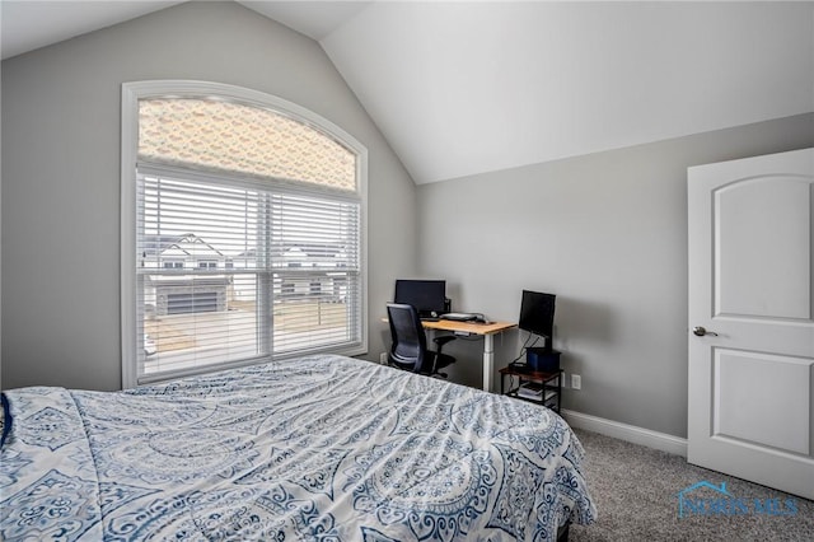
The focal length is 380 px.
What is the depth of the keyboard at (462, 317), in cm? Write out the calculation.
Edges: (440, 316), (484, 318)
True size ~ 41.7 cm
Apparent size = sqrt((484 - 440)**2 + (318 - 316)**2) = 44 px
Distance = focal length * true size / apparent size = 380 * 41.7 / 44 = 360.1 cm
